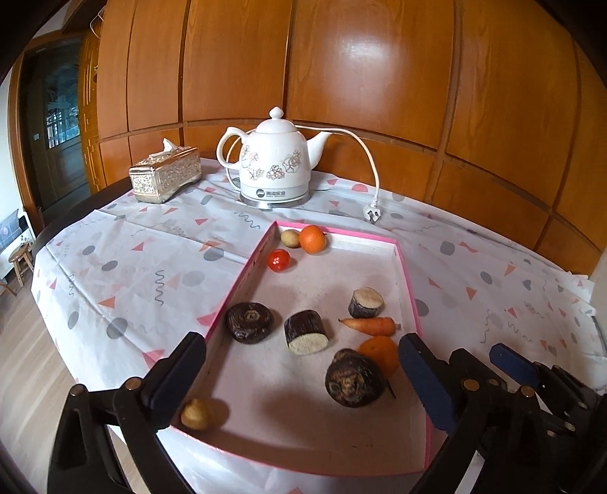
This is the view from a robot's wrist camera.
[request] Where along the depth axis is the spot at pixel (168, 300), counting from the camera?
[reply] 24.0 cm.
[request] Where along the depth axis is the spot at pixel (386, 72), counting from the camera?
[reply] 34.6 cm.
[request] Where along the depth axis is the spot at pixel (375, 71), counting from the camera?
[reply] 35.4 cm.
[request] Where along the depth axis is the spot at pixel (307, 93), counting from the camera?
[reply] 43.7 cm.
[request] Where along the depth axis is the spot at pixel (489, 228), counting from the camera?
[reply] 44.4 cm.
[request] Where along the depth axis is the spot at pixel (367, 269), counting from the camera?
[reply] 30.6 cm.
